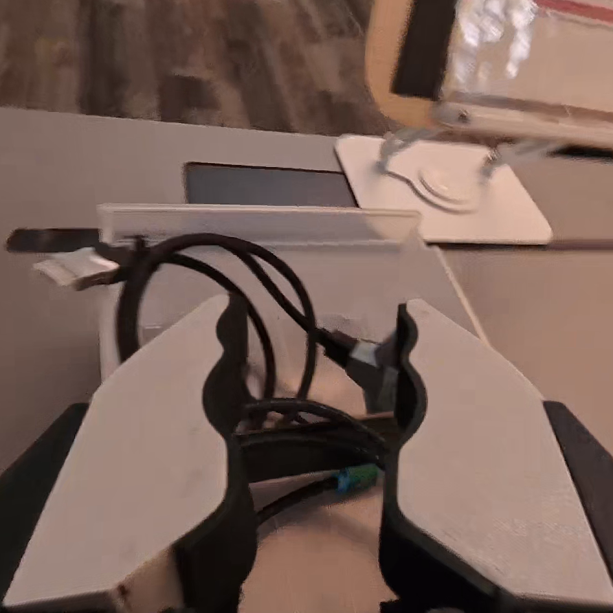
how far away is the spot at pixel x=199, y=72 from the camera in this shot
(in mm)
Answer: 2038 mm or so.
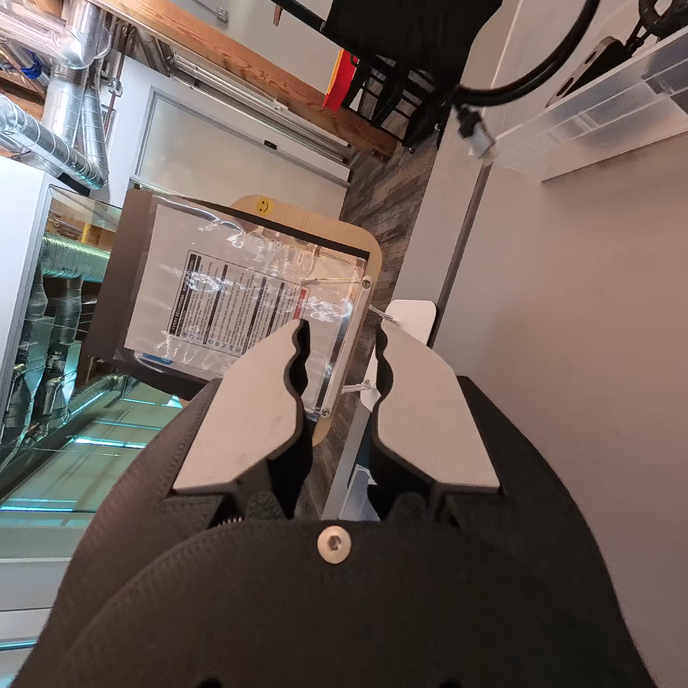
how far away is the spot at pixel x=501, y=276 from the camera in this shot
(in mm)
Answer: 367 mm or so.
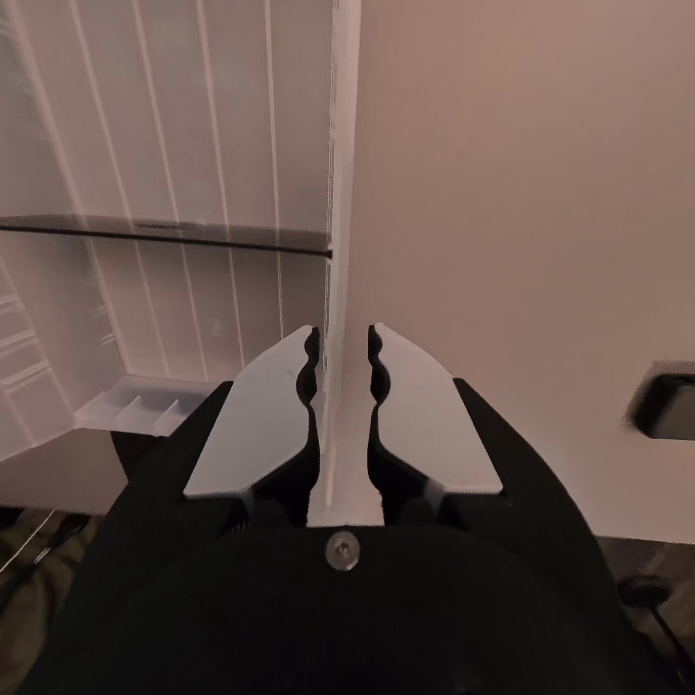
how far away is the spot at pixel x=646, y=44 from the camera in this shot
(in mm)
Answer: 144 mm or so.
